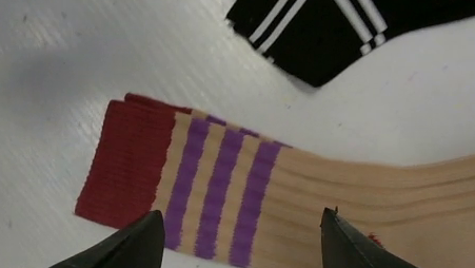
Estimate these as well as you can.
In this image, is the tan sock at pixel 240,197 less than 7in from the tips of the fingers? yes
